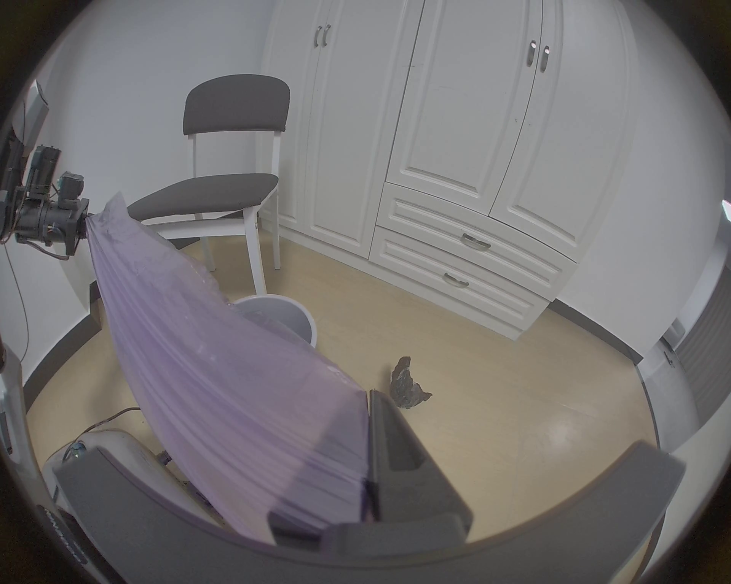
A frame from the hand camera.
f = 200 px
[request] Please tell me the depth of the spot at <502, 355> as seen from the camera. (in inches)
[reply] 28.1 in.
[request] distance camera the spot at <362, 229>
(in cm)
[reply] It's 86.1 cm away.
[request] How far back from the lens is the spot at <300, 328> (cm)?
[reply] The spot at <300, 328> sits about 42.8 cm away.
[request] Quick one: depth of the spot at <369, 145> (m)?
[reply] The camera is 0.642 m from the spot at <369, 145>.
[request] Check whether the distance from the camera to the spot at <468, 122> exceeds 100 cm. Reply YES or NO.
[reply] NO
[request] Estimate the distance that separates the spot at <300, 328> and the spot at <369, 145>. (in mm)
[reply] Estimated: 698 mm.
